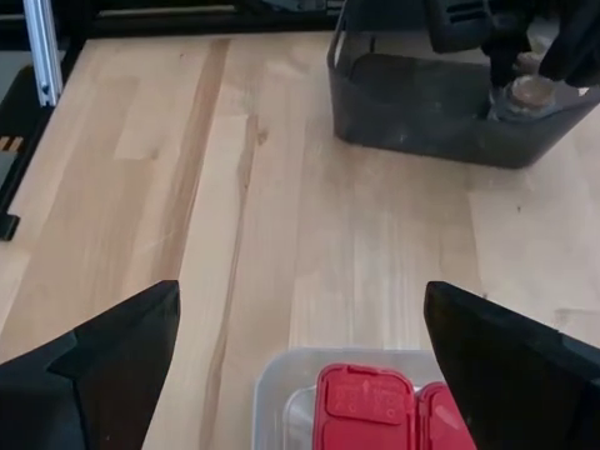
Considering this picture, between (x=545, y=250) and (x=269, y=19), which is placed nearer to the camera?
(x=545, y=250)

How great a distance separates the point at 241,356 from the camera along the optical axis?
294mm

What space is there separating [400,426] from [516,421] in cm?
13.1

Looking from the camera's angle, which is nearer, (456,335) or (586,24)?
(456,335)

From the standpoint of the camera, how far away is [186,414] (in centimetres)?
27.7

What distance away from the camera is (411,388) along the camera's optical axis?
20.2cm

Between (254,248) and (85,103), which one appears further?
(85,103)

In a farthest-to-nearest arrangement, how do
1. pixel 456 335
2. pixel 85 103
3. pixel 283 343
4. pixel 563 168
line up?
pixel 85 103
pixel 563 168
pixel 283 343
pixel 456 335

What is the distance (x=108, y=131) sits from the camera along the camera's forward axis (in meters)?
0.41

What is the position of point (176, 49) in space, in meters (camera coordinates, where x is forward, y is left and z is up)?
(0.461, 0.144, 0.206)

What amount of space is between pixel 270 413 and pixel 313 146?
9.11 inches

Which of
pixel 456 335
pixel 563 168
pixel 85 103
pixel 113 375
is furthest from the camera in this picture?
pixel 85 103

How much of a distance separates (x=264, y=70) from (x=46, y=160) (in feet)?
0.81

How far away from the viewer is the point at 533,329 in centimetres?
8.1

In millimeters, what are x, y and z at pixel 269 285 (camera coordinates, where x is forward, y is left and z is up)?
(320, 25, -48)

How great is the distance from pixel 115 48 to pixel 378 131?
13.29 inches

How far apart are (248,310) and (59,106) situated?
32.3 cm

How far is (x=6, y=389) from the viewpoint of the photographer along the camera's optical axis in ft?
0.14

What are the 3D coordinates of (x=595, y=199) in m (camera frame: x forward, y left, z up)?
(0.345, -0.236, 0.021)

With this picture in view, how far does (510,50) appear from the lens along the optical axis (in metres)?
0.29

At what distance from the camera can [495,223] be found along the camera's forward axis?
0.34 m

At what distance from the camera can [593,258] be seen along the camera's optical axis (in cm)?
32.2

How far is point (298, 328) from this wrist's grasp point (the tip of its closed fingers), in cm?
20.2

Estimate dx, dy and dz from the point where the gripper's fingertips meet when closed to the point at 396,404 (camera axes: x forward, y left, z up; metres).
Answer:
(0.089, -0.046, -0.068)

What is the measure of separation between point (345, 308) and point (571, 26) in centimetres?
22.3

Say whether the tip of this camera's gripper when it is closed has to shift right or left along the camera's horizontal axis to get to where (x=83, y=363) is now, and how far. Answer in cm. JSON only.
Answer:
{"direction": "left", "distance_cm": 3.4}

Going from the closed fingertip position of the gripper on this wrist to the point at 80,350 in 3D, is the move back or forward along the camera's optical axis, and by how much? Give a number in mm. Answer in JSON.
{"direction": "back", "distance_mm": 47}
